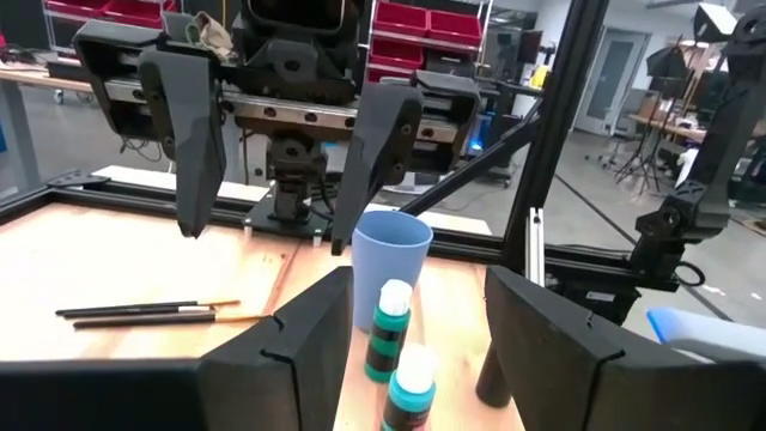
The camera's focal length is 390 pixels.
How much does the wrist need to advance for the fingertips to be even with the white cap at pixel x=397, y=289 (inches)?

8.0 inches ahead.

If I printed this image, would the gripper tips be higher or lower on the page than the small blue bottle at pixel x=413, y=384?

In the image, the gripper tips appear higher than the small blue bottle at pixel x=413, y=384.

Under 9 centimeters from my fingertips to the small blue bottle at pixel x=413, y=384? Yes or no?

No.

